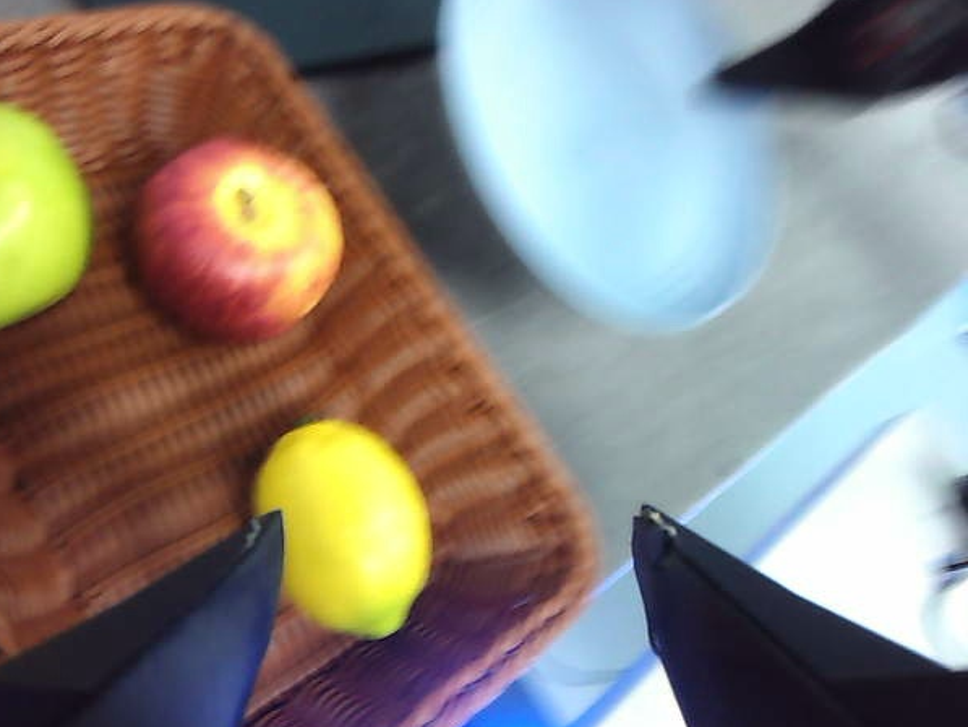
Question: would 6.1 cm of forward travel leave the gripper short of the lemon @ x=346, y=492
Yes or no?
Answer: yes

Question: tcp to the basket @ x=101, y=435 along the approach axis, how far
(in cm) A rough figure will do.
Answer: 14 cm

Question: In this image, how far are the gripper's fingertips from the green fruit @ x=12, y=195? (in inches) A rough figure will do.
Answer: 7 in

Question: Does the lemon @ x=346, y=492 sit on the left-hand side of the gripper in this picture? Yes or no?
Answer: yes

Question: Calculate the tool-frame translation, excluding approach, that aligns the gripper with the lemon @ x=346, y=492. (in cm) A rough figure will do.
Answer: 4 cm left / 5 cm down

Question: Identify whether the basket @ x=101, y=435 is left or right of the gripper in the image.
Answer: left

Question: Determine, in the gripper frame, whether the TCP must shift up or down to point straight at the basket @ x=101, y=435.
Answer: down

